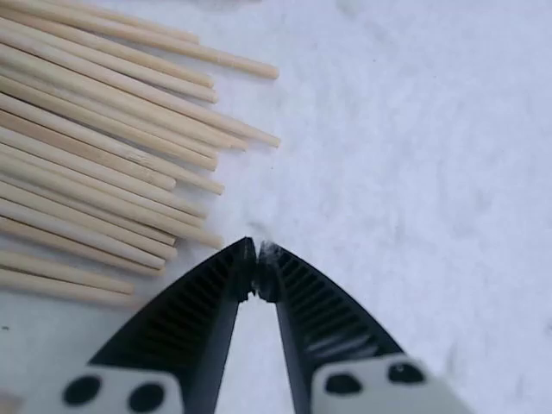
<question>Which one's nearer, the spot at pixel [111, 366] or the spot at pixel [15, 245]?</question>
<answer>The spot at pixel [111, 366].</answer>
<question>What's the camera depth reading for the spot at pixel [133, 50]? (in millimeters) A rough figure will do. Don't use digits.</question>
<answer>One hundred sixty-six millimetres.</answer>
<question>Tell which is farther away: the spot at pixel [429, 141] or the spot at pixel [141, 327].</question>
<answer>The spot at pixel [429, 141].</answer>
